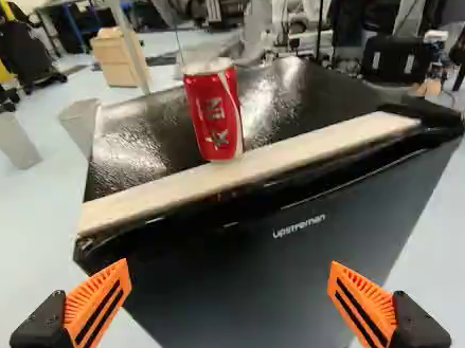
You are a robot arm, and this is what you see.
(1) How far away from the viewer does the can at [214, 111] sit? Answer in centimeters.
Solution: The z-distance from the camera to the can at [214, 111] is 26.9 centimeters.
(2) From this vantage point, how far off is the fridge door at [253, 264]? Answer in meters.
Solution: The camera is separated from the fridge door at [253, 264] by 0.334 meters.
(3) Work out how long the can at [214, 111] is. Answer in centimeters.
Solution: From one end to the other, the can at [214, 111] is roughly 10.2 centimeters.
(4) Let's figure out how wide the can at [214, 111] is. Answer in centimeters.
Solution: The width of the can at [214, 111] is 5.5 centimeters.
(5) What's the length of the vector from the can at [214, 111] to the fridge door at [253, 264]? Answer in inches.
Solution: Measured point to point, the can at [214, 111] and the fridge door at [253, 264] are 7.6 inches apart.
